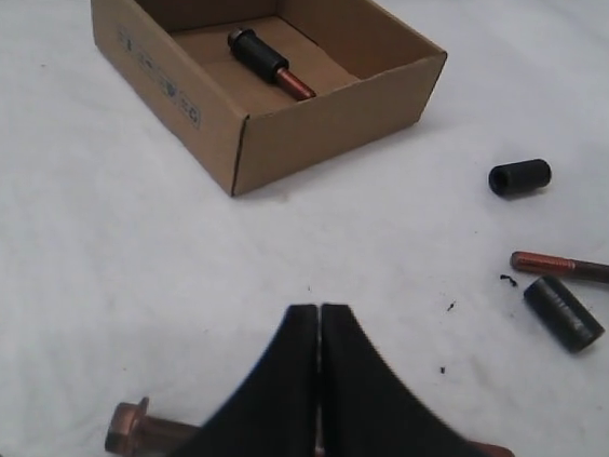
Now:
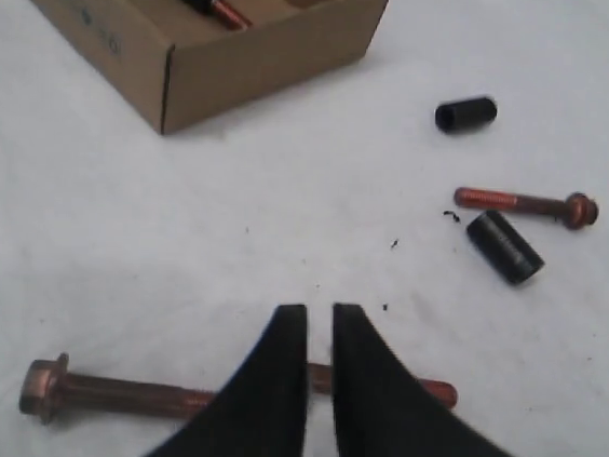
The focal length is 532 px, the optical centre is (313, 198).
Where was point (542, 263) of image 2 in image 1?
[602, 330]
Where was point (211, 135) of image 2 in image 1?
[276, 196]
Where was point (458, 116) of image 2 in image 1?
[512, 180]
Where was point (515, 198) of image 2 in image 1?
[573, 264]
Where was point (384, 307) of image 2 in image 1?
[442, 370]
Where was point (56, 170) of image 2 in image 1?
[139, 227]
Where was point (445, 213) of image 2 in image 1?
[501, 277]
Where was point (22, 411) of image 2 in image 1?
[106, 449]
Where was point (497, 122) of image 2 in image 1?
[551, 186]
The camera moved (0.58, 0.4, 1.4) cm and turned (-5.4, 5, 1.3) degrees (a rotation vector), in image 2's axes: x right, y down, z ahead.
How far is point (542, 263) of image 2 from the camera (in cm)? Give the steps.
Same point in image 1: (602, 330)
Lens distortion: small
Without the rotation = (602, 330) rotated by (5.4, -5, -1.3) degrees = (542, 268)
Disparity in y = 268 - 263 = 5 px, too small to triangulate
Depth by eye ≈ 23.6 cm
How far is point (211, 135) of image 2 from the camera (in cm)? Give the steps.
Same point in image 1: (276, 196)
Lens distortion: small
Without the rotation = (276, 196) rotated by (5.4, -5, -1.3) degrees = (228, 147)
Disparity in x = 228 - 211 = 17 px
Pixels from centre = 228 - 313 = -85 px
Depth = (focal length × move right - pixels from centre × move ahead) / disparity = (532 × 0.58 - (-85) × 1.4) / 17 = (308.56 - (-119)) / 17 = 427.56 / 17 = 25.2 cm
